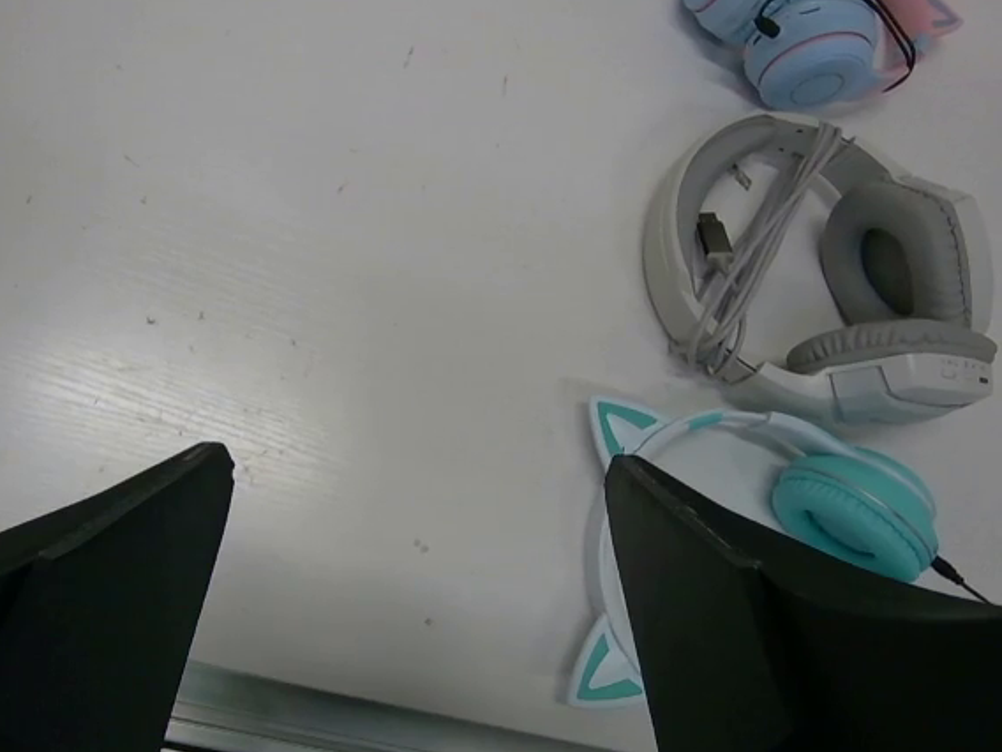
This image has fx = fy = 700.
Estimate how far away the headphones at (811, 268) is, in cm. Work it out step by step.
Physical span ≈ 20.1 cm
Endpoints: (644, 268), (990, 268)
Span in the image = 990 - 644 = 346 px
Depth = focal length * physical span / span in the image = 700 * 20.1 / 346 = 40.7 cm
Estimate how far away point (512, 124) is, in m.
0.444
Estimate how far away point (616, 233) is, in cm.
44.9
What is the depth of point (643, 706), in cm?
39.9
